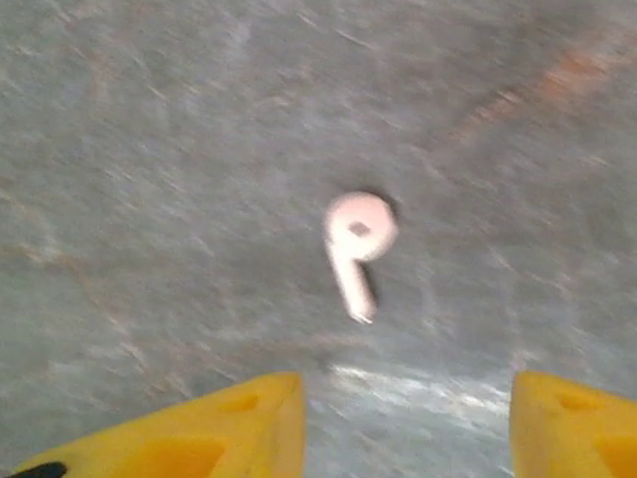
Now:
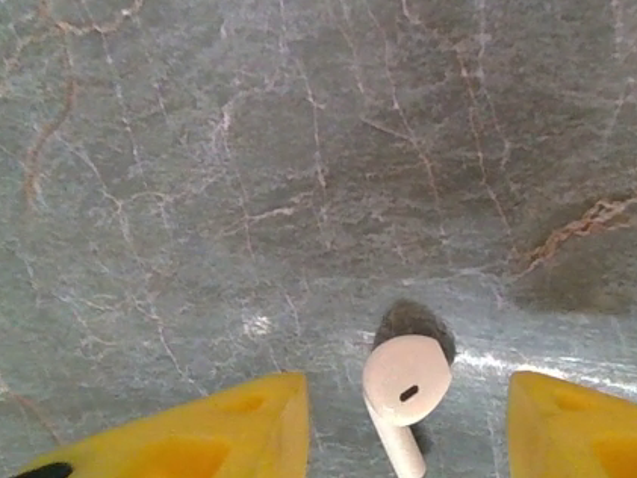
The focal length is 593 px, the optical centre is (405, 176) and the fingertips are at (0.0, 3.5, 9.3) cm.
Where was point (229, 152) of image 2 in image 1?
[243, 56]
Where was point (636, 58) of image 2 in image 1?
out of view
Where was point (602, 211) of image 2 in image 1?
[503, 100]
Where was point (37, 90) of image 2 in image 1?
[110, 9]
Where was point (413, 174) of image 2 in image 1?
[372, 72]
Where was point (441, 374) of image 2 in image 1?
[387, 228]
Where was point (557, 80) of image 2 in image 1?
[470, 5]
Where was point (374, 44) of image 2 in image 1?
out of view
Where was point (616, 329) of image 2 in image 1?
[514, 193]
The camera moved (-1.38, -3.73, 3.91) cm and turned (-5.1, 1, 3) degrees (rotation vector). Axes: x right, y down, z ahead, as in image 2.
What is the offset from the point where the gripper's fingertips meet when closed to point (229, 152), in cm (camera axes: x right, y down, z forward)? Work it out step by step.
Match in image 1: (243, 56)
Lens distortion: small
Without the rotation = (243, 56) rotated by (5.1, -1, -3) degrees = (221, 8)
Parallax in y = 8 - 152 = -144 px
Pixels from centre = 8 - 176 = -168 px
Depth = (focal length × move down - pixels from centre × move ahead) / parallax = (593 × (-3.73) - (-168) × 3.91) / (-144) = (-2211.89 - (-656.88)) / (-144) = -1555.01 / (-144) = 10.8 cm
Right of the camera = (x - centre x) × depth / focal length = (229 - 405) × 10.8 / 593 = -3.2 cm
Down from the camera = (y - centre y) × depth / focal length = (152 - 176) × 10.8 / 593 = -0.4 cm
From the fingertips = (right, down, depth) - fingertips = (-3.2, -0.4, 10.8) - (0.0, 3.5, 9.3) = (-3.2, -3.9, 1.5) cm
Is that point where the fingertips would close? no
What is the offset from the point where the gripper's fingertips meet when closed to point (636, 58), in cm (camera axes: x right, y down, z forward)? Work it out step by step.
Match in image 1: out of view, so can't triangulate
Depth ≈ 9.1 cm
Right of the camera = (x - centre x) × depth / focal length = (636 - 405) × 9.1 / 593 = 3.5 cm
Down from the camera = (y - centre y) × depth / focal length = (58 - 176) × 9.1 / 593 = -1.8 cm
From the fingertips = (right, down, depth) - fingertips = (3.5, -1.8, 9.1) - (0.0, 3.5, 9.3) = (3.5, -5.3, -0.2) cm
Is that point where the fingertips would close? no
